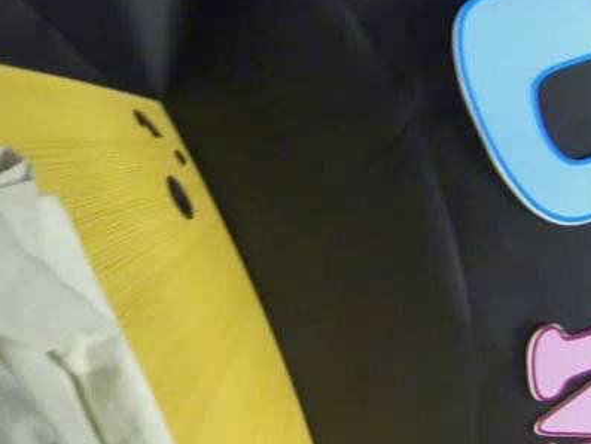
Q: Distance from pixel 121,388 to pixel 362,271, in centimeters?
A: ~40.7 centimetres
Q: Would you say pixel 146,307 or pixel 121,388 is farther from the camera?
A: pixel 146,307
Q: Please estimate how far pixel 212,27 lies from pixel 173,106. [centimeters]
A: ~13.7 centimetres
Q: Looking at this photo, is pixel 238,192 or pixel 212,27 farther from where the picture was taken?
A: pixel 238,192
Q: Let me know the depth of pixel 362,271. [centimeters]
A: ~57.7 centimetres
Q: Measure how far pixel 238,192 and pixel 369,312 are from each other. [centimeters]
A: ~23.4 centimetres
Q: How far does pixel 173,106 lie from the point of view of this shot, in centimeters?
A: ~59.4 centimetres
